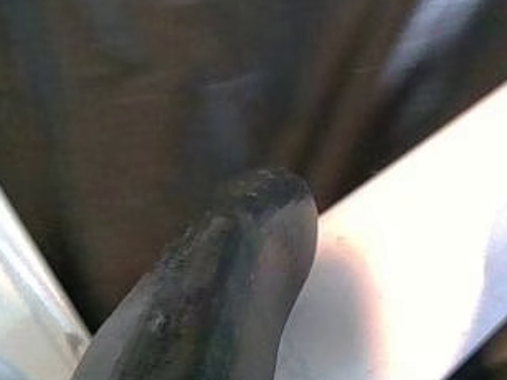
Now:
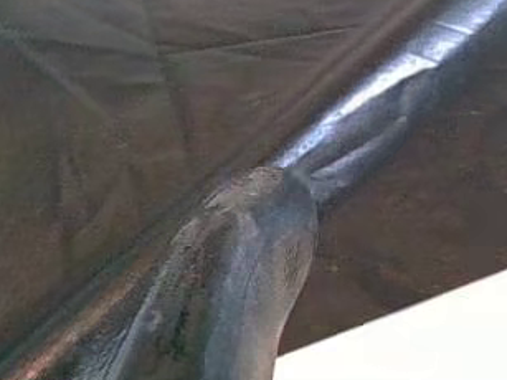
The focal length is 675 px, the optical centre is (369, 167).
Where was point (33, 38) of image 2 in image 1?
out of view
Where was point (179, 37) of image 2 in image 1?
out of view
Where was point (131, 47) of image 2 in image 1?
out of view
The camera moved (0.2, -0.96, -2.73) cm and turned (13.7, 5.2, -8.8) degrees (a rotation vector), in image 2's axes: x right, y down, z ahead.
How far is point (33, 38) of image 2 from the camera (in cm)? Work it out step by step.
In image 1: out of view, so can't triangulate
Depth by eye ≈ 28.7 cm
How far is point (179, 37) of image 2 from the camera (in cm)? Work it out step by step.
In image 1: out of view, so can't triangulate
Depth by eye ≈ 29.7 cm
